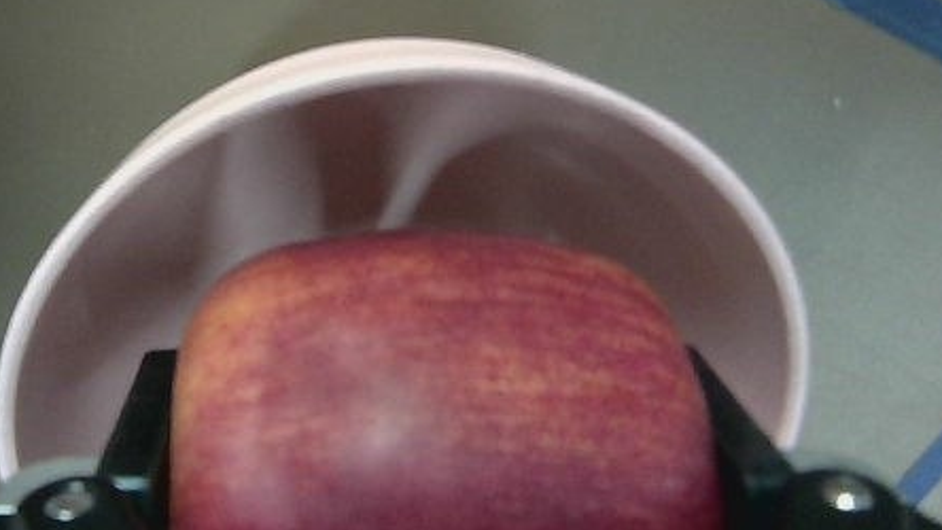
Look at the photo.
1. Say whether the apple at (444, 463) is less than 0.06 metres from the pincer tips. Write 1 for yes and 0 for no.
1
